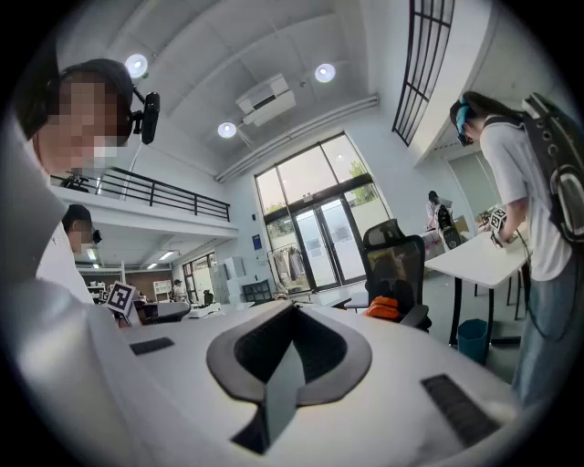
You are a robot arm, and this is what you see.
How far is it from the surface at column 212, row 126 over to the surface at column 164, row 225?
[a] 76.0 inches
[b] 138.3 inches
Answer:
[b]
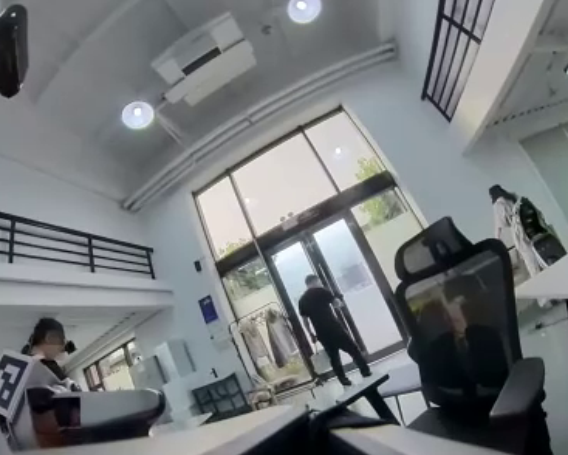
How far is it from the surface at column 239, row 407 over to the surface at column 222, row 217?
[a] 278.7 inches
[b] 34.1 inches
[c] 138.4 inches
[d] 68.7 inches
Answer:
[c]
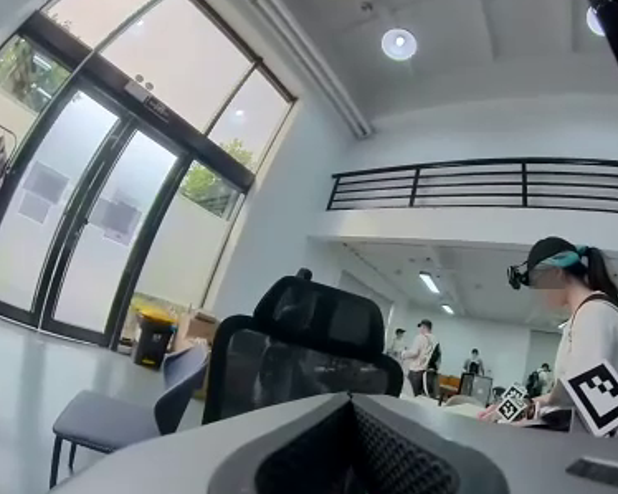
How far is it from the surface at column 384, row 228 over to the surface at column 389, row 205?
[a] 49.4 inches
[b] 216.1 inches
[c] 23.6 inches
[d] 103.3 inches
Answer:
[c]
